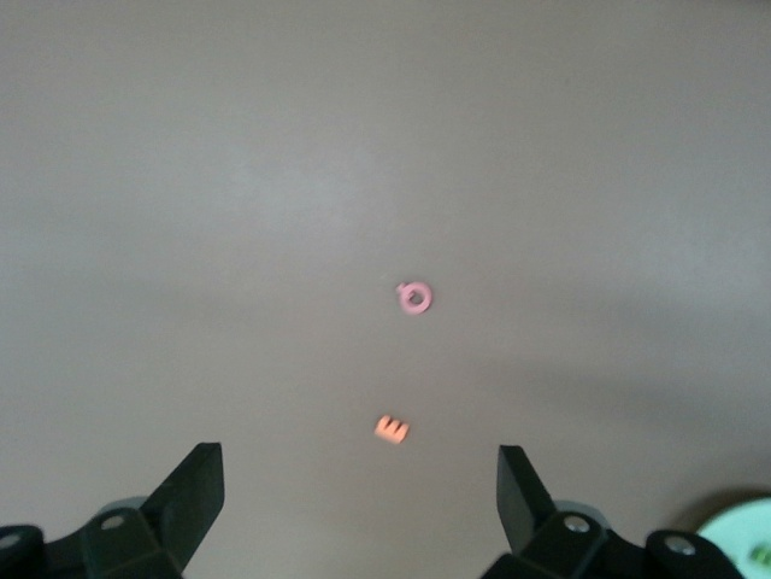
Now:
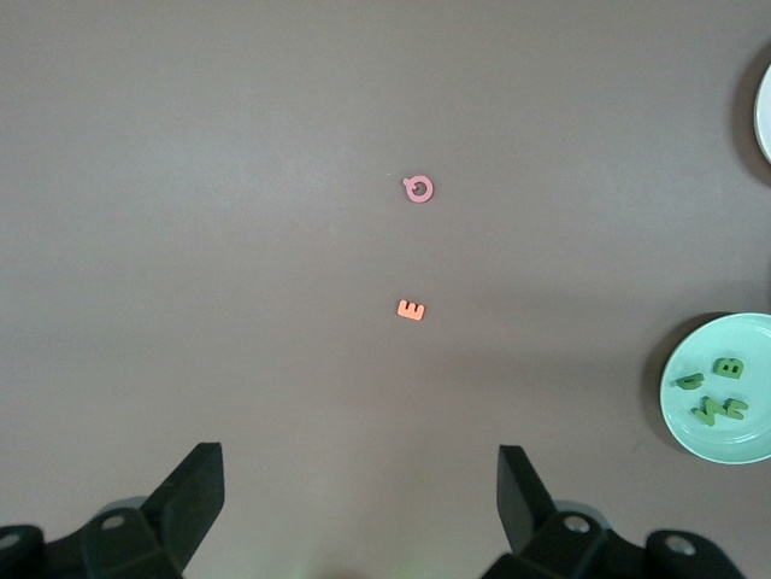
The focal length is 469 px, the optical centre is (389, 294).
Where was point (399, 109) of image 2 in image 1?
[402, 207]
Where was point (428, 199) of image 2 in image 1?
[424, 310]
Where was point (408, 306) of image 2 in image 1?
[390, 424]
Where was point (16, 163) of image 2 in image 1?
[7, 217]
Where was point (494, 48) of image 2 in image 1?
[518, 152]
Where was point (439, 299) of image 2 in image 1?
[424, 422]
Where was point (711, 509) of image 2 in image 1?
out of view
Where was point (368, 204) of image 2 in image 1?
[356, 307]
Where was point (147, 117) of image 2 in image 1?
[138, 186]
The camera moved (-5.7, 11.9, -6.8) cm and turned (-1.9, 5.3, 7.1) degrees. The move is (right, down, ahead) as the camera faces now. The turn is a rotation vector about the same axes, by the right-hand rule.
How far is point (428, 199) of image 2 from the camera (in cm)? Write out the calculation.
Match in image 1: (424, 310)
Lens distortion: small
With the camera's turn undone = (424, 310) rotated by (1.9, -5.3, -7.1) degrees = (381, 293)
Disparity in y = 293 - 199 = 94 px
Pixels from centre = 293 - 294 = -1 px
Depth = (focal length * move down - pixels from centre * move ahead) / disparity = (469 * 11.9 - (-1) * (-6.8)) / 94 = (5581.1 - 6.8) / 94 = 5574.3 / 94 = 59.3 cm
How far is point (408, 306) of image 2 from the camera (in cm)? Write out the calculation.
Match in image 1: (390, 424)
Lens distortion: small
With the camera's turn undone = (390, 424) rotated by (1.9, -5.3, -7.1) degrees = (362, 409)
Disparity in y = 409 - 306 = 103 px
Pixels from centre = 409 - 294 = 115 px
Depth = (focal length * move down - pixels from centre * move ahead) / disparity = (469 * 11.9 - 115 * (-6.8)) / 103 = (5581.1 - (-782)) / 103 = 6363.1 / 103 = 61.8 cm
